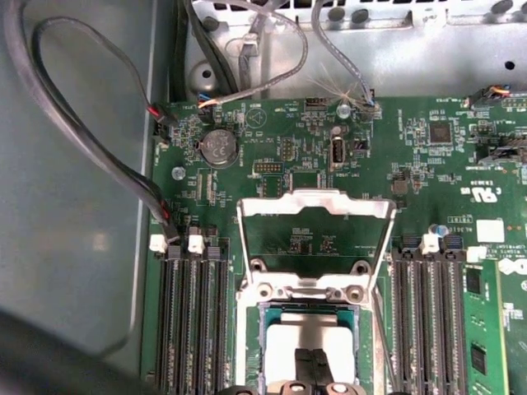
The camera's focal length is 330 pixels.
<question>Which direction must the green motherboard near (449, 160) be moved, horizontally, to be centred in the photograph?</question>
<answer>Left</answer>
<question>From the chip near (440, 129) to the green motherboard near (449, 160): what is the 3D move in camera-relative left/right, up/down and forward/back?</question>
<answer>0.4 centimetres to the right, 1.7 centimetres down, 0.2 centimetres back</answer>
